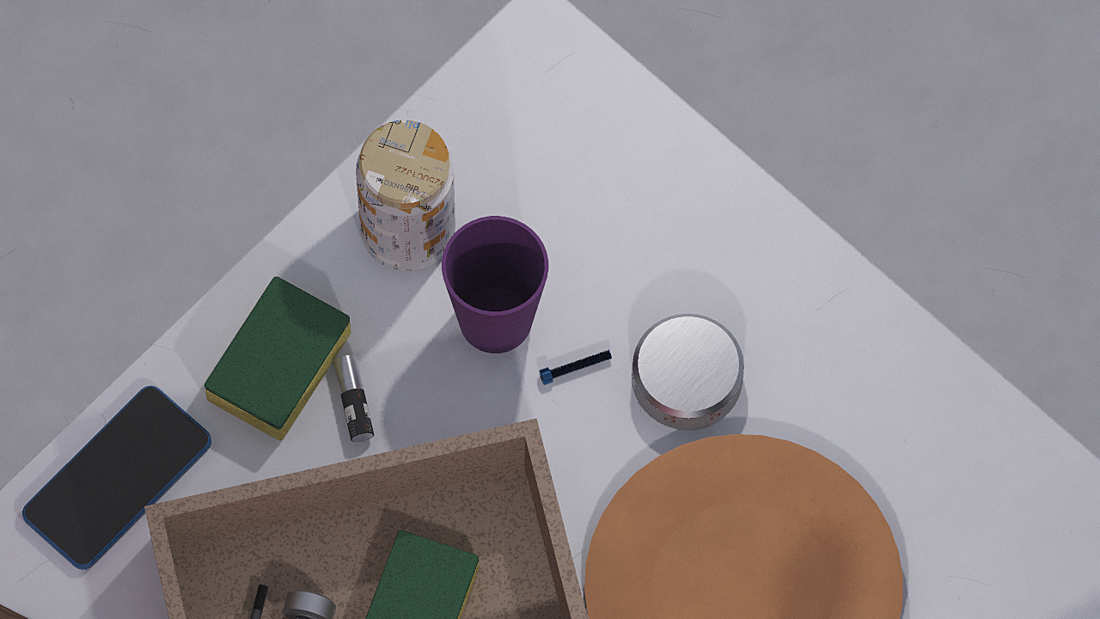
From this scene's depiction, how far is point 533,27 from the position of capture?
393.1 cm

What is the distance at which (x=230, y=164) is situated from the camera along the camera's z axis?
4560 millimetres

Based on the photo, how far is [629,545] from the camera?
3.765 m

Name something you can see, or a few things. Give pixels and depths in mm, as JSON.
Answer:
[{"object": "bolt", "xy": [572, 366], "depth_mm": 3818}, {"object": "sponge", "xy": [278, 358], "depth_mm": 3795}]

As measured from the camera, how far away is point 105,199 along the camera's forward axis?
454.7 cm

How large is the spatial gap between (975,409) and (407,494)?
17.32 inches

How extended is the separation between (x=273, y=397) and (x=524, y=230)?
0.231m

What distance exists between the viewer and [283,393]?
12.416 ft

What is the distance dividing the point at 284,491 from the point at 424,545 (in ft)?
0.384

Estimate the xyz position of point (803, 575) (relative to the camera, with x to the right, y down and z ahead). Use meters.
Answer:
(0.191, 0.201, 3.764)

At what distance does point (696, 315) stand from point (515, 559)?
234 millimetres

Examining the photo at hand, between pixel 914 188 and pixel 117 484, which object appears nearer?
pixel 117 484

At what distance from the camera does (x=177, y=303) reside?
14.800ft

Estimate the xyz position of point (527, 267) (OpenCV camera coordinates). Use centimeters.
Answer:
(-1.7, -3.2, 379.5)

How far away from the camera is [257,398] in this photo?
3783mm

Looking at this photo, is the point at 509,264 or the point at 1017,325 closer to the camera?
the point at 509,264

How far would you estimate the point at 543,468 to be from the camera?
3719mm
